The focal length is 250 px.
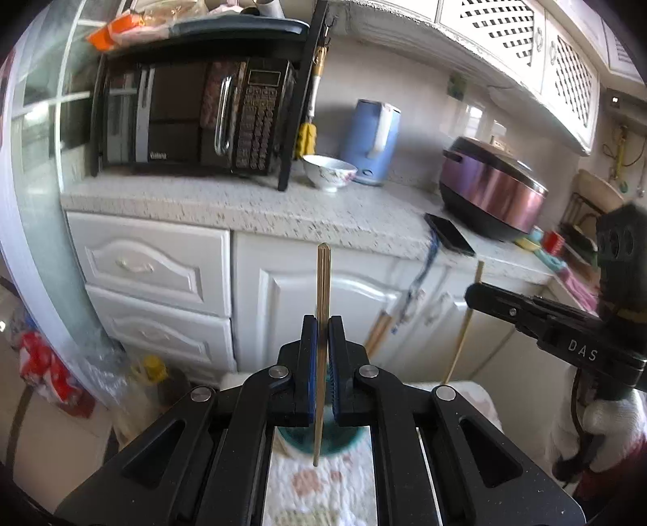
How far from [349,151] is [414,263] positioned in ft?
1.26

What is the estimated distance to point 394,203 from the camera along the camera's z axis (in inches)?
23.63

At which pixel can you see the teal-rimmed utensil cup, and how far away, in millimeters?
[301,441], 242 millimeters

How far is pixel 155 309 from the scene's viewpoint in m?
0.50

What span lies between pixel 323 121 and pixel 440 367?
922mm

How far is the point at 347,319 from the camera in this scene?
1.864 feet

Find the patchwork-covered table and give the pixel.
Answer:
(323,486)

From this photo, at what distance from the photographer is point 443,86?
641 mm

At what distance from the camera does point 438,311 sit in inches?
22.39

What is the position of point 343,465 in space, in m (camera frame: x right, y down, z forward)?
(0.038, 0.322, 0.304)

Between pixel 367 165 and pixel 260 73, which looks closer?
pixel 260 73

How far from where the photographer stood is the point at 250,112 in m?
0.39

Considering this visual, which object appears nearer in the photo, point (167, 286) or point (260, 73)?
point (260, 73)

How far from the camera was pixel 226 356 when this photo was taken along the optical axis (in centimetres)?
59.5

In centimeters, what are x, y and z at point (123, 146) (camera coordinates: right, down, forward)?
(-46.7, -28.1, 40.4)

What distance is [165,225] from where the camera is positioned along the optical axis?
1.300 feet

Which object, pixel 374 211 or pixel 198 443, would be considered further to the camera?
pixel 374 211

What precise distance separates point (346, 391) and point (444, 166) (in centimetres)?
77.7

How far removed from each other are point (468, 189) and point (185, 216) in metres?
0.67
